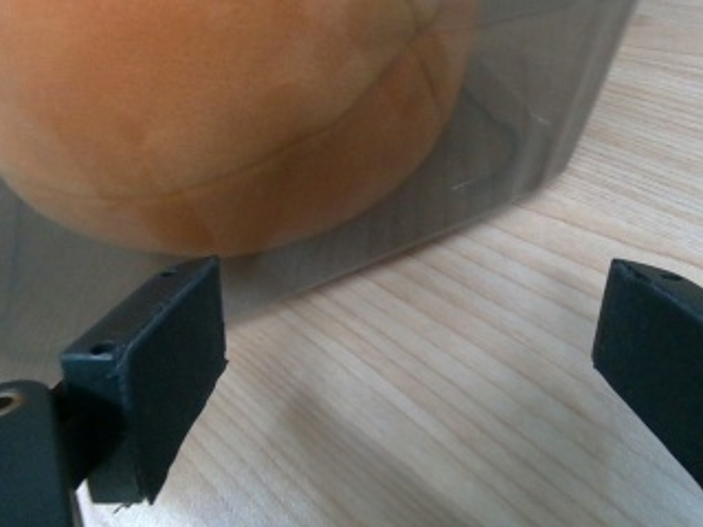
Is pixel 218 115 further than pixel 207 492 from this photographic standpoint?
No

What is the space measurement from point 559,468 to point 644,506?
17 mm

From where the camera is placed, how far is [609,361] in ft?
0.294

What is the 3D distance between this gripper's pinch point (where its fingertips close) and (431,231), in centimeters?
3.1

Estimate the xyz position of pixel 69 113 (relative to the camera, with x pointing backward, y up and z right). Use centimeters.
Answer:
(-8.2, 2.6, -4.8)

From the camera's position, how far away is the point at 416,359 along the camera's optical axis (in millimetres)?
119

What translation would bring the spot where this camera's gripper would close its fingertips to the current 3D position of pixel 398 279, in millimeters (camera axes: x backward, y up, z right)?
(-21, 2, 2)

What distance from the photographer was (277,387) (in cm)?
12.2

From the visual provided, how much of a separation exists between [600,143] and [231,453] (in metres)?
0.139

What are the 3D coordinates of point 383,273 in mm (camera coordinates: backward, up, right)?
(-135, -3, 9)

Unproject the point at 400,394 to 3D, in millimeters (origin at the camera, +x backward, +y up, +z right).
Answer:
(-115, -32, 12)

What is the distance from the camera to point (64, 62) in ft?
0.254

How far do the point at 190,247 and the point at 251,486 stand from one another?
0.188 ft

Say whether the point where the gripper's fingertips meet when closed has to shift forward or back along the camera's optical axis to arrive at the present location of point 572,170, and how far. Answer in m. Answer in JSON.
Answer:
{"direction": "forward", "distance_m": 0.031}

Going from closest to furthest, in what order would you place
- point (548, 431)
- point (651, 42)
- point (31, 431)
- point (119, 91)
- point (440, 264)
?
point (31, 431)
point (119, 91)
point (548, 431)
point (440, 264)
point (651, 42)

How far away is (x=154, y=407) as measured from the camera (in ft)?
0.225

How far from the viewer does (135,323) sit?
69 mm

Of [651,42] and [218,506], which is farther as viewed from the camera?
[651,42]

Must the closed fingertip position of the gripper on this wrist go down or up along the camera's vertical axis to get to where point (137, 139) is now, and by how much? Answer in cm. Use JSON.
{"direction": "up", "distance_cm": 2.8}

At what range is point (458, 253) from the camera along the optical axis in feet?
0.441

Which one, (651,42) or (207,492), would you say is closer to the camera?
(207,492)

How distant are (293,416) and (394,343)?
0.101 ft

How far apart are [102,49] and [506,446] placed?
109 mm

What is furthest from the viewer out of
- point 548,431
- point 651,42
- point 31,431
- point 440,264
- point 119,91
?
point 651,42

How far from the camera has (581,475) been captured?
99 millimetres

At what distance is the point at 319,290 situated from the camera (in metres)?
0.136
